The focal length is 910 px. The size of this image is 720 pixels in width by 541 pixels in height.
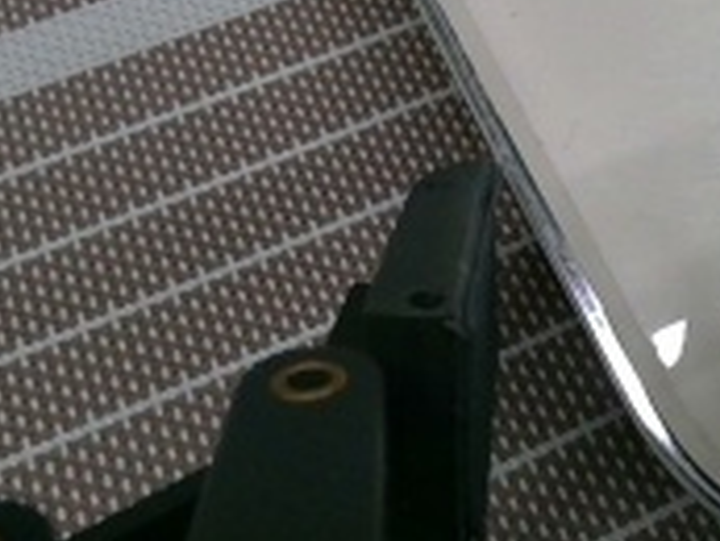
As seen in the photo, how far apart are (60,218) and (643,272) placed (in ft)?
0.26

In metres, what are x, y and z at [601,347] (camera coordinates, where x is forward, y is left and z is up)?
(0.099, -0.027, -0.009)

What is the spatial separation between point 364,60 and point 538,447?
0.198 ft

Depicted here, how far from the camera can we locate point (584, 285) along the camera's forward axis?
9.3 cm

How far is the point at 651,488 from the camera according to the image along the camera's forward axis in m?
0.11

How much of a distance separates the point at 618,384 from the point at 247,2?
8.0 cm

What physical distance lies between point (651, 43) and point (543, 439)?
59 millimetres

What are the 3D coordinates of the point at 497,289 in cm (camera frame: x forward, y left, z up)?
(11.8, -1.8, -0.2)

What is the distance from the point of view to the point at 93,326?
12.6 centimetres

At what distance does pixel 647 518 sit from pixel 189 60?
0.09 metres

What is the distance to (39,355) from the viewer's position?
0.413 ft

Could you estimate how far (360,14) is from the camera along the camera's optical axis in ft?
0.44

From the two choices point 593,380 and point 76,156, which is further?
point 76,156

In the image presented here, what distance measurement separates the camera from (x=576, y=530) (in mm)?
107

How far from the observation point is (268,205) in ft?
0.42

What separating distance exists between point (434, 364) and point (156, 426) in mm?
58

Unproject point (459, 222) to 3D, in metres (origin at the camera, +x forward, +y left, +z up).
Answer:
(0.085, -0.010, 0.005)

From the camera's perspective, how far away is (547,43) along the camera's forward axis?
0.422 feet

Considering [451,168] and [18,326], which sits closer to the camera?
[451,168]

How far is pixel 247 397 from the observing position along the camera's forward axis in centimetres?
7.0
